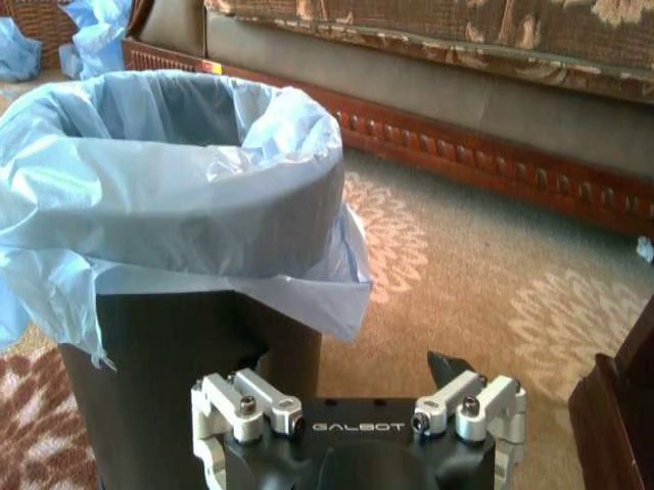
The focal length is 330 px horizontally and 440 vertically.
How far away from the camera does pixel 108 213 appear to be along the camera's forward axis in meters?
0.150

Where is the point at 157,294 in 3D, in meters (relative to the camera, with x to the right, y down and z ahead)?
(-0.086, 0.016, 0.165)

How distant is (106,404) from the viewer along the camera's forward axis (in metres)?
0.211

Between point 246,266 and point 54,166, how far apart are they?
0.094 meters

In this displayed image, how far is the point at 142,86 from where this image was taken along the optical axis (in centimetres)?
29.3

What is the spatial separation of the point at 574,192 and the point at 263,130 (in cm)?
65.9

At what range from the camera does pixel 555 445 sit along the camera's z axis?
0.404 metres

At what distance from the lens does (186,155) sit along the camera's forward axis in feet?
0.545

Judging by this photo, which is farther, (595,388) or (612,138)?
(612,138)

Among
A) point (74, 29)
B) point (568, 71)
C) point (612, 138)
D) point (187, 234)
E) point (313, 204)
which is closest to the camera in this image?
point (187, 234)

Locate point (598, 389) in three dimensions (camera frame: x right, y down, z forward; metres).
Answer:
(0.321, 0.124, 0.396)

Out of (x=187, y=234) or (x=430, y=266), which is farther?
(x=430, y=266)

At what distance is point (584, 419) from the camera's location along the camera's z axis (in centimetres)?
40.7

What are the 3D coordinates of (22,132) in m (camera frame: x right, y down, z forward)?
(-0.184, -0.053, 0.198)

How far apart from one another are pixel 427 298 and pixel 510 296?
0.162 meters

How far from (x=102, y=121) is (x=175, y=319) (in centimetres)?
17.0

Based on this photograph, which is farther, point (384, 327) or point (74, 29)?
point (74, 29)

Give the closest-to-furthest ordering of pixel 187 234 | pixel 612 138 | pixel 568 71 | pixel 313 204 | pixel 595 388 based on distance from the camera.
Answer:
pixel 187 234, pixel 313 204, pixel 595 388, pixel 568 71, pixel 612 138

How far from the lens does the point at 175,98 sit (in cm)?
31.5

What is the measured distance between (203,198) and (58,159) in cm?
6.8

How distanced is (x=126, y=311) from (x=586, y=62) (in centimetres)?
65.1

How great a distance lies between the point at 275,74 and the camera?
0.799 metres

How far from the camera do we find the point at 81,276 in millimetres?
158
